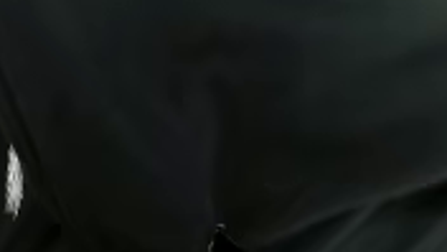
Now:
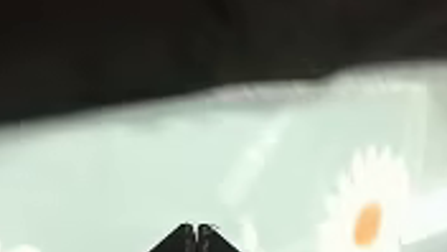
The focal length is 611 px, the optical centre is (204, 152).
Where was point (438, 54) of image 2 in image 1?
out of view
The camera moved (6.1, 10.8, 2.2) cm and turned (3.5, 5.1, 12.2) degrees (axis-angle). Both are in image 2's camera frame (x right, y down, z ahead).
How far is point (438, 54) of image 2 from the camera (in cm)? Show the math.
Match in image 1: out of view, so can't triangulate
Depth ~ 49.2 cm
